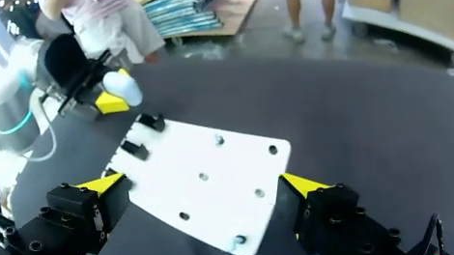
Q: How far should the jaws open to grab the earbud case at pixel [122, 85]? Reply in plain English.
A: I'd say 3 cm.
Q: Please determine how far apart the earbud case at pixel [122, 85] and the white board at pixel [223, 155] are. Reply in plain English.
A: It comes to 17 cm.
